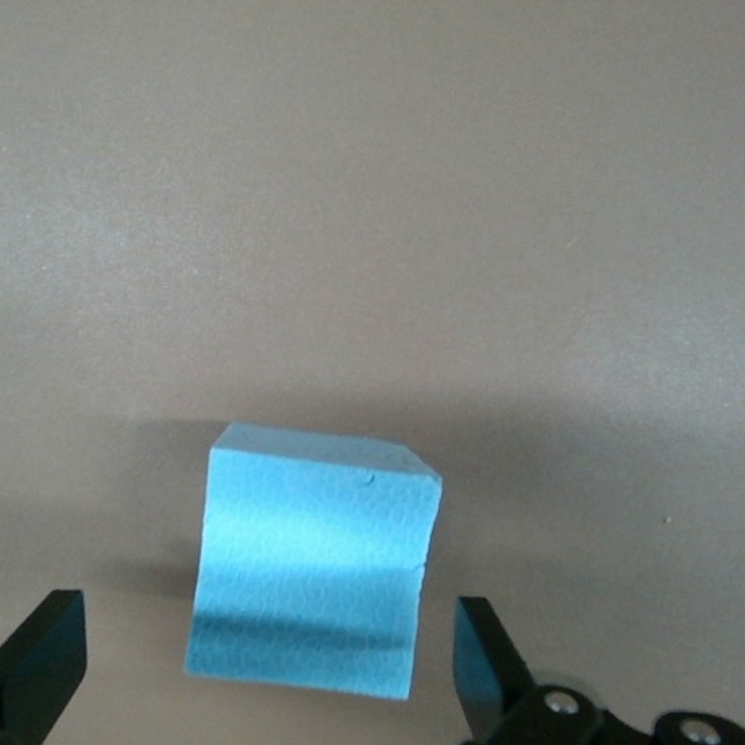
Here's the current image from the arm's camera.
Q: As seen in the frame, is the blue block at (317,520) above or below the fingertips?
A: above
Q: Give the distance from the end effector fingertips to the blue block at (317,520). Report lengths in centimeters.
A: 3.4
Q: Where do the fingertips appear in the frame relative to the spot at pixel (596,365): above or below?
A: below
